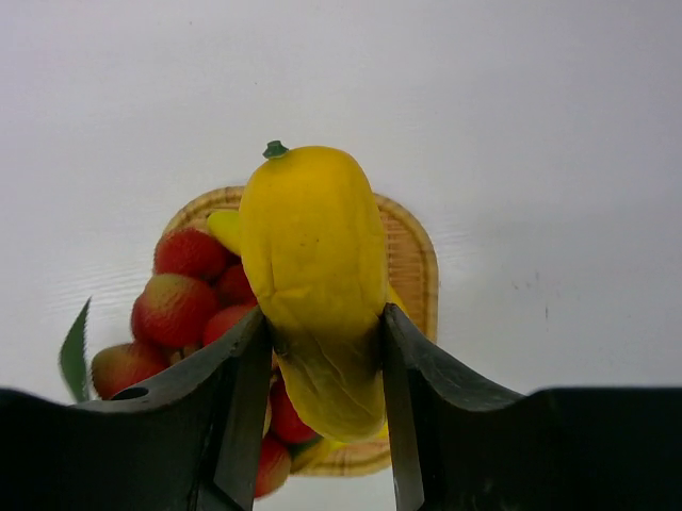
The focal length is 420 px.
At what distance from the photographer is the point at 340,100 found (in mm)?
316

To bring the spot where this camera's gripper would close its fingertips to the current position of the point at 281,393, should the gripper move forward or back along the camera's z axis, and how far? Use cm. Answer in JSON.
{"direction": "forward", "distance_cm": 6.7}

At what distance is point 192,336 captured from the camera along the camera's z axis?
19.7cm

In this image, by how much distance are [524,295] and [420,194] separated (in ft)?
0.356

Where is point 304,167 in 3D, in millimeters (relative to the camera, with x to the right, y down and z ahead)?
(-10, -24, 112)

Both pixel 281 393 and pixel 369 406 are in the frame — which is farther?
pixel 281 393

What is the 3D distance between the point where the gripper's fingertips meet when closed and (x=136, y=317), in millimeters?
112

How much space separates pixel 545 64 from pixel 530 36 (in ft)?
0.081

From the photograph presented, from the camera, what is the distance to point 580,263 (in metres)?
0.316

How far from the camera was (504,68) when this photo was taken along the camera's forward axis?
12.67 inches

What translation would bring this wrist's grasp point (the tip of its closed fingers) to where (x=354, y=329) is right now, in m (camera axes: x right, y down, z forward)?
(0.008, 0.002, -0.025)

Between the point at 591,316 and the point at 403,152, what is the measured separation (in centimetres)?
18.8

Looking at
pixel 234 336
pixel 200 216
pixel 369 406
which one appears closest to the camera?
pixel 234 336

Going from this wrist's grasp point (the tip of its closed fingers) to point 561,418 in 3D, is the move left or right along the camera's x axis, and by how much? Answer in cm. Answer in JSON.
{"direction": "right", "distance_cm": 2.2}

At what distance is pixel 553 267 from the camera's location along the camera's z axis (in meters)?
0.315

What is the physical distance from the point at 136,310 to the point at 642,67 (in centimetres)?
39.8

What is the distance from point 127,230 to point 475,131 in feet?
0.888

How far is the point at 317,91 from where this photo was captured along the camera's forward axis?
1.039 feet

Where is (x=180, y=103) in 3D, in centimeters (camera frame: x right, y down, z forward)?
(-12.2, -11.6, 31.4)

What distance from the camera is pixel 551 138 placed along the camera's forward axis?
1.050 feet

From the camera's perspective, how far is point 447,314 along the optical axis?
1.019ft

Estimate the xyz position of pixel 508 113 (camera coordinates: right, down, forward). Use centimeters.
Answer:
(12.6, -11.1, 31.9)

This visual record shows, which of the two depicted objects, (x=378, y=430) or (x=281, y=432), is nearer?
(x=378, y=430)

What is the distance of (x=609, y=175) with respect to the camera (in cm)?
32.1

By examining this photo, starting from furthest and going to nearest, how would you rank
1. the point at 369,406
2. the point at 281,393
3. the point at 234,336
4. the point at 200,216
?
the point at 200,216 → the point at 281,393 → the point at 369,406 → the point at 234,336

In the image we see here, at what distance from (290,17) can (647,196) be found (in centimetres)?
30.7

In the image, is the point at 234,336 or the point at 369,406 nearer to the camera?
the point at 234,336
